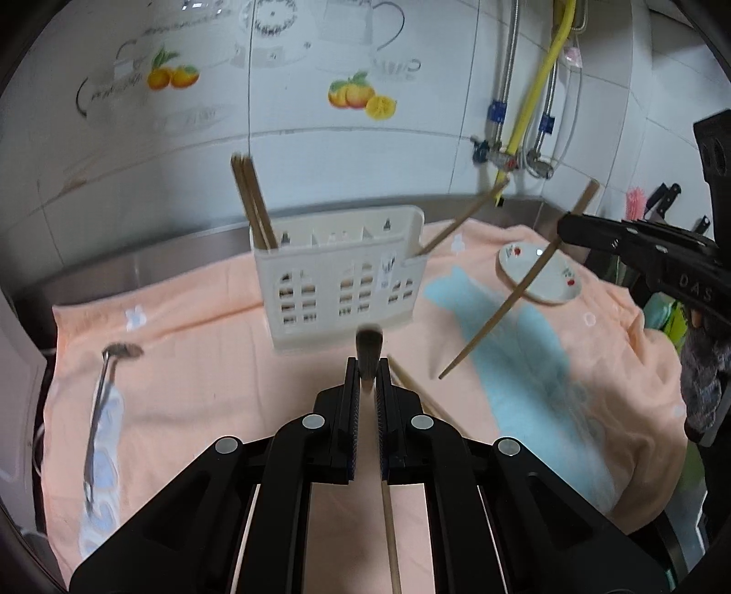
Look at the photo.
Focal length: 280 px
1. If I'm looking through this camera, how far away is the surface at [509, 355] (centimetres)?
The surface at [509, 355] sits about 35.0 centimetres away.
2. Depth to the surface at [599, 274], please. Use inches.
19.7 inches, roughly.
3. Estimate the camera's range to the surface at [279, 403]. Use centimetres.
Roughly 27.3 centimetres.
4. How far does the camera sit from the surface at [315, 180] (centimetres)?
Looks like 36.1 centimetres.
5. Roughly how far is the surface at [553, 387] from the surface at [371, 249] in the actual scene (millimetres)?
~301 millimetres
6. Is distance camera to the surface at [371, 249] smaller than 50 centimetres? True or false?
True.
